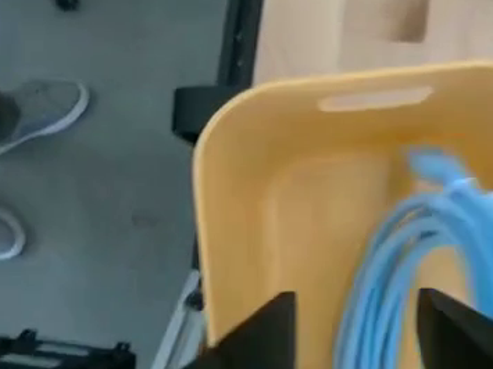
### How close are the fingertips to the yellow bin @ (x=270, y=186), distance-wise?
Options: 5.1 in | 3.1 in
5.1 in

